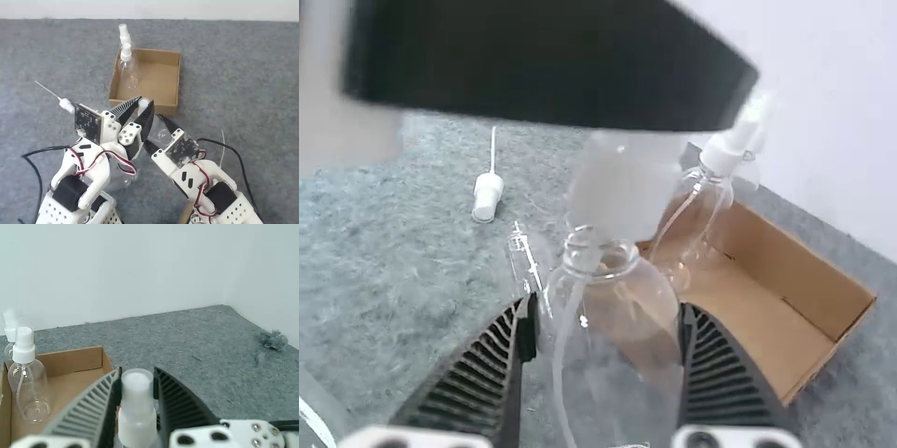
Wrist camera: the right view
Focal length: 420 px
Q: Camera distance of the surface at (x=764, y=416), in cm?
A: 8.2 cm from the camera.
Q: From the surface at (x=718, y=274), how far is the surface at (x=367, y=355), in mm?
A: I get 257 mm.
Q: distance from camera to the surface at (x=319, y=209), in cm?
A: Roughly 31.4 cm from the viewpoint.
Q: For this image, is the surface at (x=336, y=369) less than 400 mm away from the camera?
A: yes
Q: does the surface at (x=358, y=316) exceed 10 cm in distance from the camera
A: yes
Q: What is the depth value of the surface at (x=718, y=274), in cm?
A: Roughly 35.2 cm from the viewpoint.
